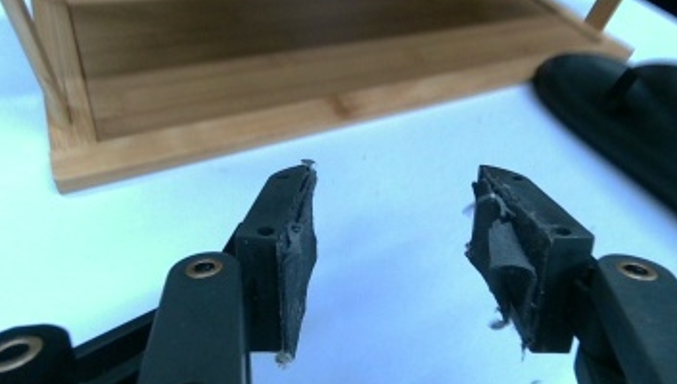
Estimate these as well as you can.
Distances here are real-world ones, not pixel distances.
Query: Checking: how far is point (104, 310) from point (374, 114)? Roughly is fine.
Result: around 7 inches
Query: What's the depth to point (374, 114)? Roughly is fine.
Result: around 10 inches
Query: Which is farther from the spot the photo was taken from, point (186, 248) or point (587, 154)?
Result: point (587, 154)
